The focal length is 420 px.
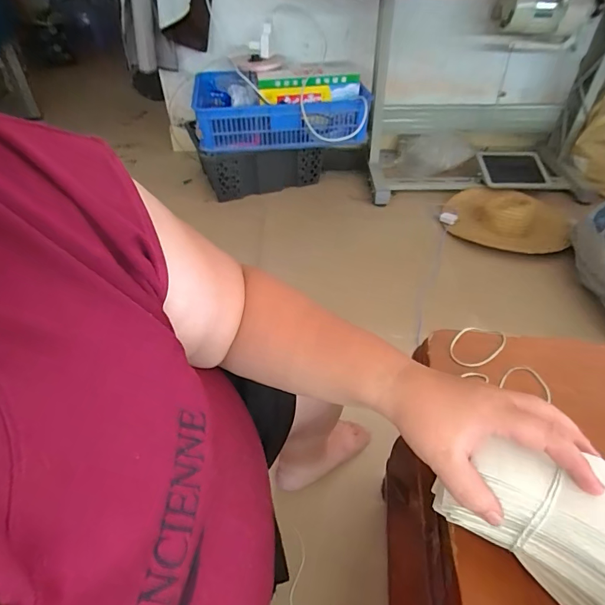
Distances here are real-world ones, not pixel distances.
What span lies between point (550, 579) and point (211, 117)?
4.400 ft

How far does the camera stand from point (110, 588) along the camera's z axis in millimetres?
192

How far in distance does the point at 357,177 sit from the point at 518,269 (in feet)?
2.18

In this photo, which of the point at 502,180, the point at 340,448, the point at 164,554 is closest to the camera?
the point at 164,554

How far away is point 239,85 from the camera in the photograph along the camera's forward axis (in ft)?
4.78

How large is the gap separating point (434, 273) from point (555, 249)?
37.1 cm

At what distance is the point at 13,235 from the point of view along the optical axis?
0.18 metres

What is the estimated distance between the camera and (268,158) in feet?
4.59

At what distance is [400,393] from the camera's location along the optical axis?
0.31 m

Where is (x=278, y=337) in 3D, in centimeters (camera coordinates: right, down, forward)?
(-2.1, 3.0, 35.8)

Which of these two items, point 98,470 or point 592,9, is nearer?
point 98,470

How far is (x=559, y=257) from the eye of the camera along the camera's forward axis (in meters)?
1.27

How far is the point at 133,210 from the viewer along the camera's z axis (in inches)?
9.26

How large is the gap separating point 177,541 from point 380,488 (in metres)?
0.67

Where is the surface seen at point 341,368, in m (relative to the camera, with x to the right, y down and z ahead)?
(0.032, 0.054, 0.341)

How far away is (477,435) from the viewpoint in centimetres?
28.9

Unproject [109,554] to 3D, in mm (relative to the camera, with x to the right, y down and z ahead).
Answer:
(-91, 119, 196)

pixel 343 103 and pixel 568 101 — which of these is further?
pixel 568 101

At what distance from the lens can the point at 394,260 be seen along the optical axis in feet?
5.11

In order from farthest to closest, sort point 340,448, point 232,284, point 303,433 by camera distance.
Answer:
point 340,448, point 303,433, point 232,284

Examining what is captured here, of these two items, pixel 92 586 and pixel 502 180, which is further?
pixel 502 180

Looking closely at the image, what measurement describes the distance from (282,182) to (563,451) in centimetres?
134.7

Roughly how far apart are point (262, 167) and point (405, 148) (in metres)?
0.67
